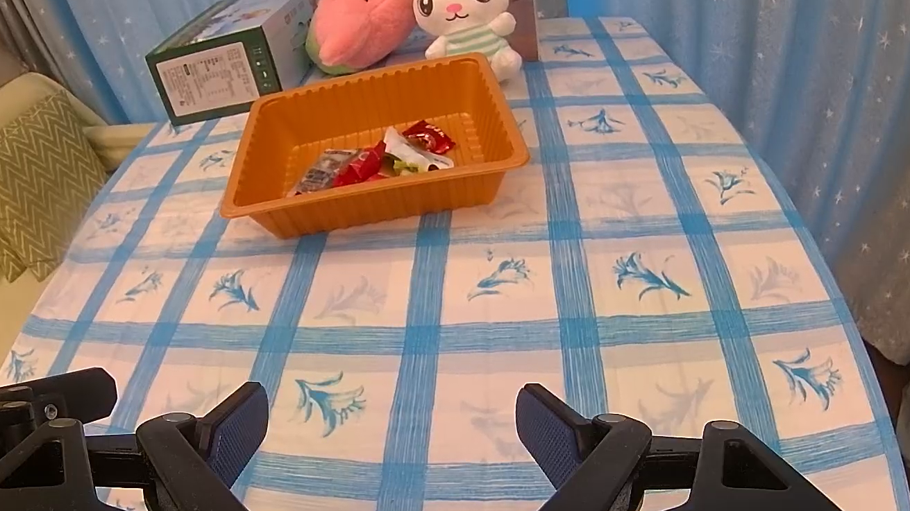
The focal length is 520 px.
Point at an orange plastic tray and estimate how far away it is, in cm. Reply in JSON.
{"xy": [453, 93], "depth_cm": 56.4}
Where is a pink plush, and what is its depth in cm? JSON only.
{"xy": [364, 18], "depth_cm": 66.6}
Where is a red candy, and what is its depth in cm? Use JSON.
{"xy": [422, 134], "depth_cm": 53.7}
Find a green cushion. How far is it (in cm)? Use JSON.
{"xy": [29, 184], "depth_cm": 107.7}
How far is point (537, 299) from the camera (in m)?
0.385
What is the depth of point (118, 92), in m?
1.348
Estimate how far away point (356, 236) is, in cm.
47.8
